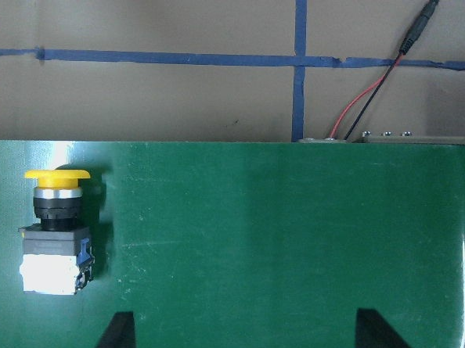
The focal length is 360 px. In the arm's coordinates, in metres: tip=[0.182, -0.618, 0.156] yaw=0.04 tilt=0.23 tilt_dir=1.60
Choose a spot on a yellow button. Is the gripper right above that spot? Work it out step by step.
Yellow button: at (55, 234)
Where the gripper would land: (235, 288)
Offset right in the image ≈ -0.115 m
Offset up in the image ≈ 0.039 m
Image right, in the arm's axes = (cos(yaw), sin(yaw)) = (cos(0.04), sin(0.04)) = (0.999, 0.040)
Image up, in the arm's axes = (-sin(yaw), cos(yaw)) = (-0.040, 0.999)
Move = offset right · image right + offset up · image up = -0.115 · (0.999, 0.040) + 0.039 · (-0.040, 0.999) = (-0.116, 0.034) m
Target = tip + move = (0.182, -0.618) + (-0.116, 0.034) = (0.066, -0.584) m
Distance to move = √((-0.116)² + 0.034²) = 0.121 m
Lined up (within 0.02 m)? 0.121 ≥ 0.02, so no
